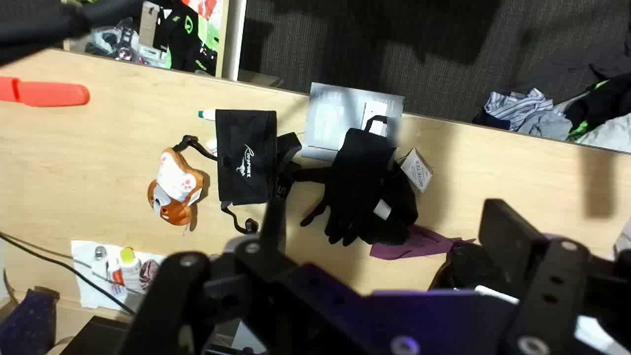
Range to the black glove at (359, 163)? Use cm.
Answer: Looks like 59.5 centimetres.
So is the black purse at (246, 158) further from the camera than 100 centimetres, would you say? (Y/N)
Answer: N.
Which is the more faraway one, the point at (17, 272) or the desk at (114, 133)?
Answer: The point at (17, 272) is deeper.
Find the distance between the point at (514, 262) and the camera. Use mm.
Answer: The camera is 134 millimetres from the point at (514, 262).
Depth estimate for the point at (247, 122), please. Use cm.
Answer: 60.7 centimetres, roughly.
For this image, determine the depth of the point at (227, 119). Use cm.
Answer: About 59.9 centimetres from the camera.
